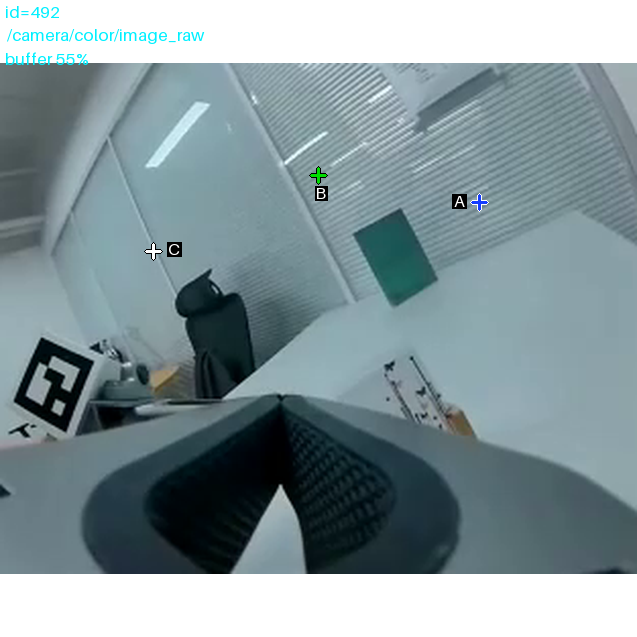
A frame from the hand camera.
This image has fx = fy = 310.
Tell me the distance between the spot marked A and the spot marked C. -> 6 ft
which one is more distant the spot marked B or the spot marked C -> the spot marked C
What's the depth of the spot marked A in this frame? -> 3 ft
